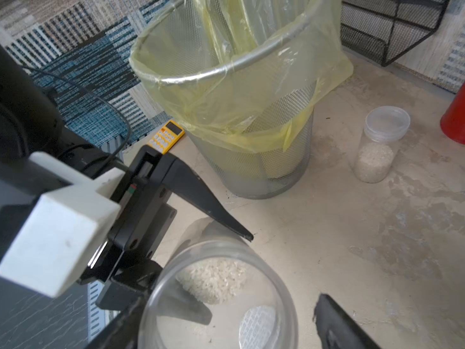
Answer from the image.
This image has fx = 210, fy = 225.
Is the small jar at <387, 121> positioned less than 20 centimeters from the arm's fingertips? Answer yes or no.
No

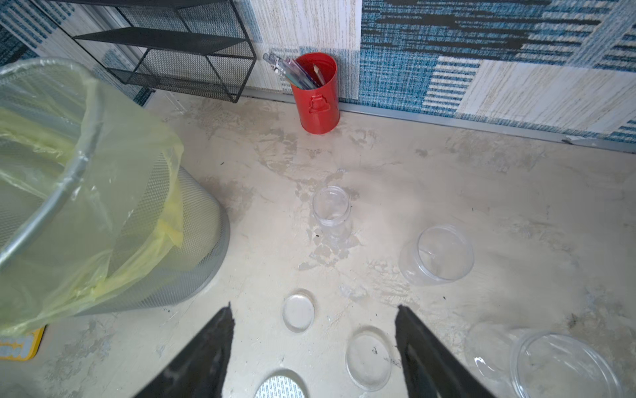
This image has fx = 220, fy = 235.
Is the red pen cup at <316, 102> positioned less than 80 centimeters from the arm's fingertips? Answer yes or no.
Yes

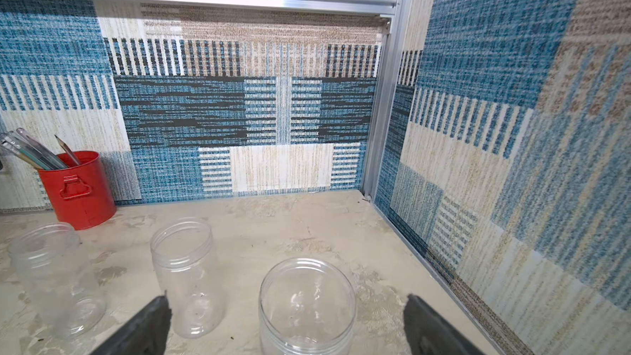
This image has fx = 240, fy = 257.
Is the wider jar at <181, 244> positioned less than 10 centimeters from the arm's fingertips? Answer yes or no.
No

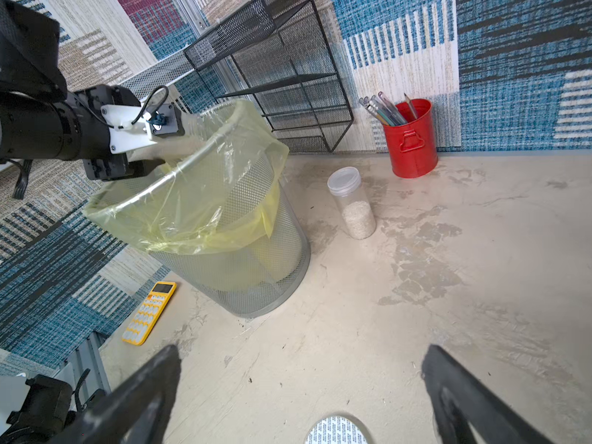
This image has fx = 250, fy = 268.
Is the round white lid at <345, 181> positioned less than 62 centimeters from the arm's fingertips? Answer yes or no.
Yes

